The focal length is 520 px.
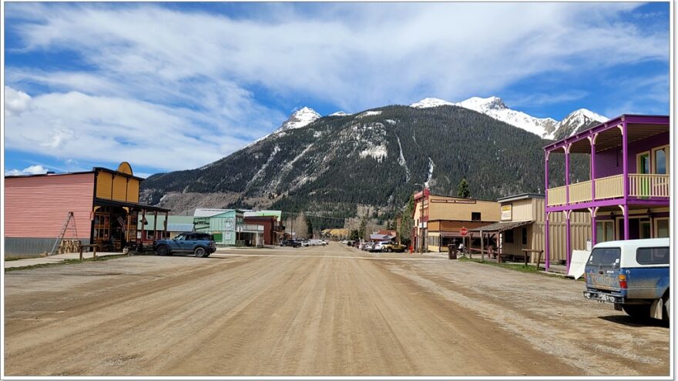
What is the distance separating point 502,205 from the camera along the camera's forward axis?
147 ft

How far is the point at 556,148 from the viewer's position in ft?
92.0

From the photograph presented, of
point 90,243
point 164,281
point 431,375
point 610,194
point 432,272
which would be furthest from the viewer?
point 90,243

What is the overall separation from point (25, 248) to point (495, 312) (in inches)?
1425

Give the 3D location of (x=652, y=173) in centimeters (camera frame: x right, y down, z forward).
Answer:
(1372, -74, 2292)

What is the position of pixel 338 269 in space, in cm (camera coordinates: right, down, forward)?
(-2, 416, 2750)

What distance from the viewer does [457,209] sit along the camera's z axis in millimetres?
66188

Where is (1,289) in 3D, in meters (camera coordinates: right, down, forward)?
(-4.89, 1.43, 7.59)

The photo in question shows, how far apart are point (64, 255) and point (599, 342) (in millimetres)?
31790

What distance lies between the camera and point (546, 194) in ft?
93.5

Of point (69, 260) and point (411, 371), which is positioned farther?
point (69, 260)

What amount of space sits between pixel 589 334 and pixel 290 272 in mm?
16528

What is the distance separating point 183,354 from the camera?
7.43 meters

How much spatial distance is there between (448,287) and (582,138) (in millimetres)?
11175

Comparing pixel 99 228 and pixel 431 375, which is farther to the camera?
pixel 99 228

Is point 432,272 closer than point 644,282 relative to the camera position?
No

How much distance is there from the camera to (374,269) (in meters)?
29.1

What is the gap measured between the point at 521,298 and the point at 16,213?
1441 inches

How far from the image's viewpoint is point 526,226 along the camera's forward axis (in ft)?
124

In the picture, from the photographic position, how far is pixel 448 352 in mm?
7844

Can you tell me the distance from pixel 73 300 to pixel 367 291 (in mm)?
8445

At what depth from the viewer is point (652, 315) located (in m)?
10.8

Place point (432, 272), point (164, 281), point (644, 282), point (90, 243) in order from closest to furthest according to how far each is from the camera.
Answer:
1. point (644, 282)
2. point (164, 281)
3. point (432, 272)
4. point (90, 243)
